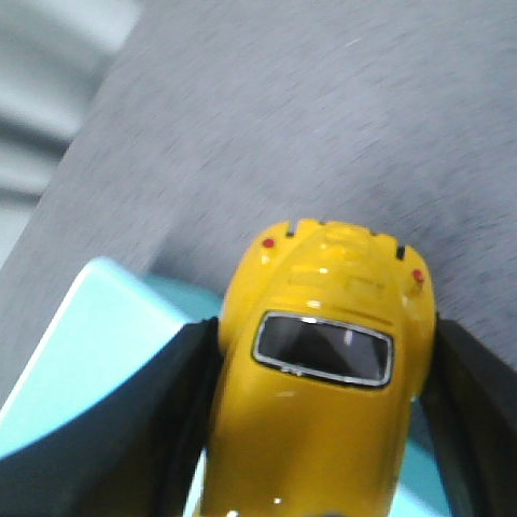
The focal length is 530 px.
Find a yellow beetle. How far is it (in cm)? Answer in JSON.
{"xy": [329, 317], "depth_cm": 9.7}
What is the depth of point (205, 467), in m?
0.102
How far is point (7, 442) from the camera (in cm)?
30.5
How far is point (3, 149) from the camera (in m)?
0.439
